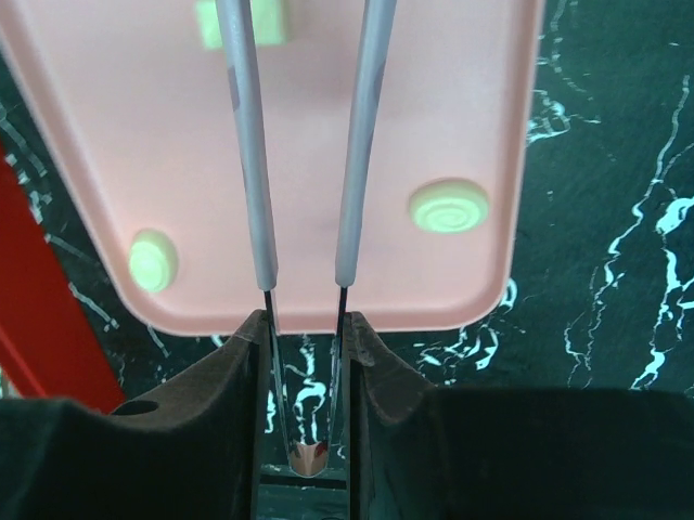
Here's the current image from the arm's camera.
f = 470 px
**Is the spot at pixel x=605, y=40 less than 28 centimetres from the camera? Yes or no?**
yes

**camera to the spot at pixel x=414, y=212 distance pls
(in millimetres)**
234 millimetres

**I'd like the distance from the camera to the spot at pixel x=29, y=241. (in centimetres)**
25.6 centimetres

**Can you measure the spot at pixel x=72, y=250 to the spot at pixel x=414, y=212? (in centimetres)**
20.2 centimetres

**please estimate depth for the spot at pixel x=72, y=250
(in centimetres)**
27.3 centimetres

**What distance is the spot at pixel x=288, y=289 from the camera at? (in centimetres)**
27.7 centimetres

